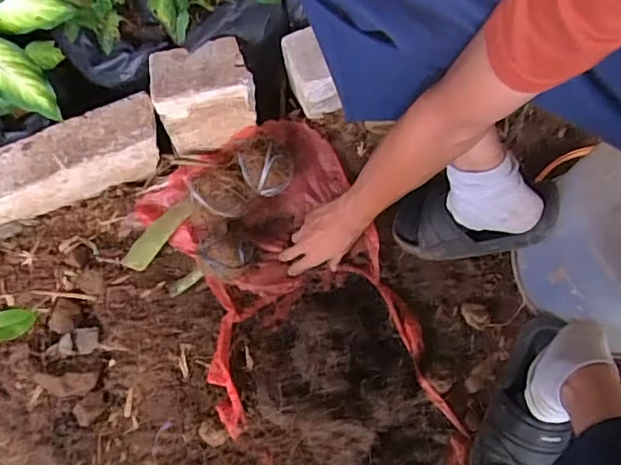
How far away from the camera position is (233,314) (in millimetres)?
838

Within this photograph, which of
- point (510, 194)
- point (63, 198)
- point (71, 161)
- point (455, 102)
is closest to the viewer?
point (455, 102)

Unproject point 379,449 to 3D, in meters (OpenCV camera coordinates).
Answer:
(0.094, 0.297, 0.755)

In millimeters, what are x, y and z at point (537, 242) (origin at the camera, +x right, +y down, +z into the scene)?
(294, 13, 719)

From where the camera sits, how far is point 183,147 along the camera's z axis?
0.852 meters

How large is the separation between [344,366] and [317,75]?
0.419 meters

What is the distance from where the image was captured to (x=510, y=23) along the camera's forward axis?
1.157 ft

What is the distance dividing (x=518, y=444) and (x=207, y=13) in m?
0.744

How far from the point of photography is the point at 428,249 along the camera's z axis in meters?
0.820

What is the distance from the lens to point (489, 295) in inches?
32.49

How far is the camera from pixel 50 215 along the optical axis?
0.856 meters

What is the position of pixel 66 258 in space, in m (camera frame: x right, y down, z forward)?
(-0.376, 0.041, 0.855)

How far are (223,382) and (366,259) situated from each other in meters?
0.280

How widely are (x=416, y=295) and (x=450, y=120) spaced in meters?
0.414

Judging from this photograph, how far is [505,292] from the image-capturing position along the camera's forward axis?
2.701ft

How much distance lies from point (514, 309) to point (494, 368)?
3.60 inches

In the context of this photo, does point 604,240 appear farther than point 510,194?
No

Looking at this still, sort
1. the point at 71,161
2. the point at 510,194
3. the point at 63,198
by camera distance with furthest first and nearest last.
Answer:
1. the point at 63,198
2. the point at 71,161
3. the point at 510,194

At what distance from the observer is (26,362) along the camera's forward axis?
32.75 inches

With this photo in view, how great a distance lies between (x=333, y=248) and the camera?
75.0cm

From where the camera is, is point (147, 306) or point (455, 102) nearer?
point (455, 102)

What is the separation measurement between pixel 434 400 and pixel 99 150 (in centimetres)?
58.1

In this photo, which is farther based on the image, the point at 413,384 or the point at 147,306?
the point at 147,306
